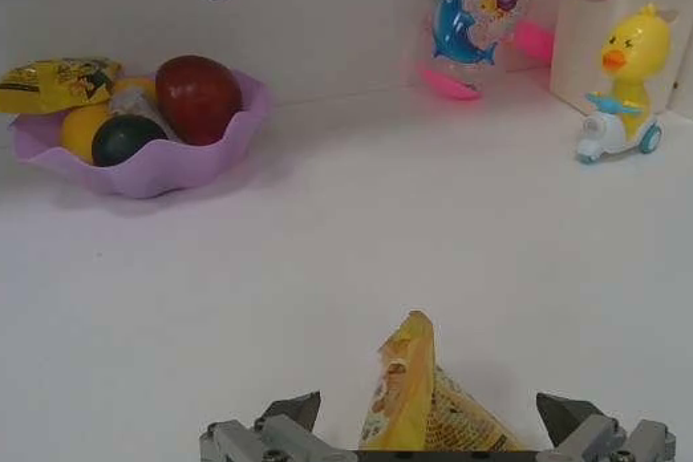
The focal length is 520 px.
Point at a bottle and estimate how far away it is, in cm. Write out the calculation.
Location: (479, 9)
Endpoints: (434, 8), (505, 35)
Apparent span = √((505 − 434)² + (35 − 8)²) = 76 px
Real span ≈ 8.0 cm
Distance = focal length × real span ÷ apparent span = 520 × 8.0 ÷ 76 = 54.7 cm
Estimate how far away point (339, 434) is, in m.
0.26
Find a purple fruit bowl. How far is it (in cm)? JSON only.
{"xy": [163, 166], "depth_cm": 40.7}
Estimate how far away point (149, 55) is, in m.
0.53
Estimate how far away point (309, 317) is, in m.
0.32
